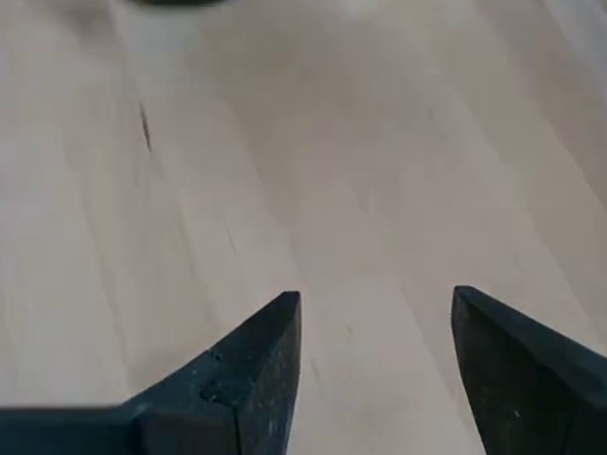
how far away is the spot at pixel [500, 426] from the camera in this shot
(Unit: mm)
79 millimeters.
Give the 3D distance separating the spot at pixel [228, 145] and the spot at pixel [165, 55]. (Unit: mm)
75 millimeters.
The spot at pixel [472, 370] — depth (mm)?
91 millimeters.
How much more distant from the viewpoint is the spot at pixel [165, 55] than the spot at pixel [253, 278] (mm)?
48 millimeters.
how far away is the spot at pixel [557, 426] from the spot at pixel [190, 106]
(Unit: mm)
260 millimeters.
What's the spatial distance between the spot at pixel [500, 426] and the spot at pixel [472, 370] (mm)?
13 millimeters.
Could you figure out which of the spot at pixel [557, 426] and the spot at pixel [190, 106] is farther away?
The spot at pixel [190, 106].
